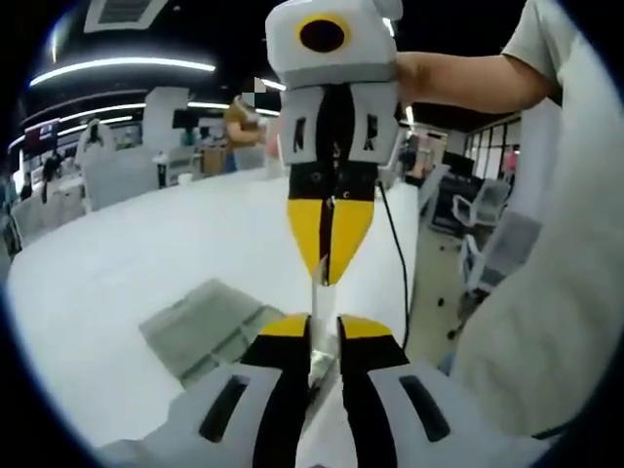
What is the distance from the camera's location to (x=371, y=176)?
10.7 centimetres

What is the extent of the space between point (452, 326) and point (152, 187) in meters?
2.25

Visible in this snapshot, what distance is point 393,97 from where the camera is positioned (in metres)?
0.11

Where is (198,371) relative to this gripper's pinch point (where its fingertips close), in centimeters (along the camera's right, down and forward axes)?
(-13.0, 10.8, 2.9)

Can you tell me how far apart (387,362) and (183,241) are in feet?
1.78

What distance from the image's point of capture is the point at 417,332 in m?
1.14

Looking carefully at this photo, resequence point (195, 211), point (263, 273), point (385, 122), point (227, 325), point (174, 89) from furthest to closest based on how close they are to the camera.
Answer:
point (174, 89), point (195, 211), point (263, 273), point (227, 325), point (385, 122)

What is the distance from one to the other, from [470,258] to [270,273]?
1251 mm

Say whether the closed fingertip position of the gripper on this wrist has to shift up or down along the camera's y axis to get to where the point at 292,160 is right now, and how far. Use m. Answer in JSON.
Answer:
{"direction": "up", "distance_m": 0.090}

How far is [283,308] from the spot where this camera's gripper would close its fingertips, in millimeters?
217

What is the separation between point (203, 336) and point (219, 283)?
0.340 ft

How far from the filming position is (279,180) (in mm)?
1165

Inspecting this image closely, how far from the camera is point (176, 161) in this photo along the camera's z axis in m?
2.24

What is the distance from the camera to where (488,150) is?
11.182ft

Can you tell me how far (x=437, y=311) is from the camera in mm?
1313

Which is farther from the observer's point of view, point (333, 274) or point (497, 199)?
point (497, 199)

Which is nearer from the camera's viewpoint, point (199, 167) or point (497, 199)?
point (497, 199)

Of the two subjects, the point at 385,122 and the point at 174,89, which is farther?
the point at 174,89

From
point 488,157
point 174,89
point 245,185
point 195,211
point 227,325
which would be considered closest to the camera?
point 227,325

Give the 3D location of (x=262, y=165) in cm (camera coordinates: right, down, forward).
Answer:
(-46.8, -49.2, 157.8)

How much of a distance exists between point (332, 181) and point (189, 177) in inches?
39.88

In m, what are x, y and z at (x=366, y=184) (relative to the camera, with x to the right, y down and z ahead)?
(0.024, -0.022, 0.107)

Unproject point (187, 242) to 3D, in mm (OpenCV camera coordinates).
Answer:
(-339, 41, 450)

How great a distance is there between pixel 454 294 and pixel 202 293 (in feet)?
6.15

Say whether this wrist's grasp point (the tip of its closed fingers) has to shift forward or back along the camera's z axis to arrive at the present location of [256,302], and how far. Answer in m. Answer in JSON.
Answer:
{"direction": "forward", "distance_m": 0.149}

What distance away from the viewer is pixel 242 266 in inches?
15.83

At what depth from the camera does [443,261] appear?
2.00m
